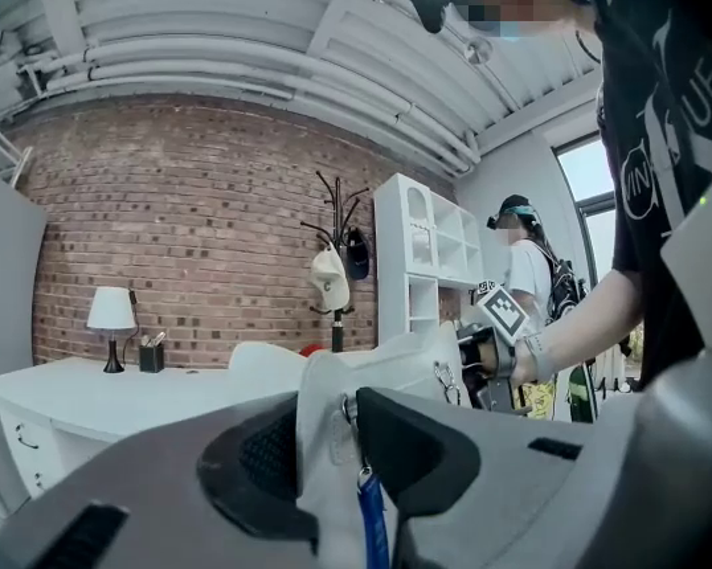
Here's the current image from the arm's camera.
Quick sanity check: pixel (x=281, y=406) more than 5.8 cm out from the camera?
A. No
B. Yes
B
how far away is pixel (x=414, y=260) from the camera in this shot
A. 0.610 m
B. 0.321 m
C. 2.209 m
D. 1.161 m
D
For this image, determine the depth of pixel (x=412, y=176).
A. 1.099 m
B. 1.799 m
B
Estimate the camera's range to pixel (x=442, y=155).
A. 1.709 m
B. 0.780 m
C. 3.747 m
A
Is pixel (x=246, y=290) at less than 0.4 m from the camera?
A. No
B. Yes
A
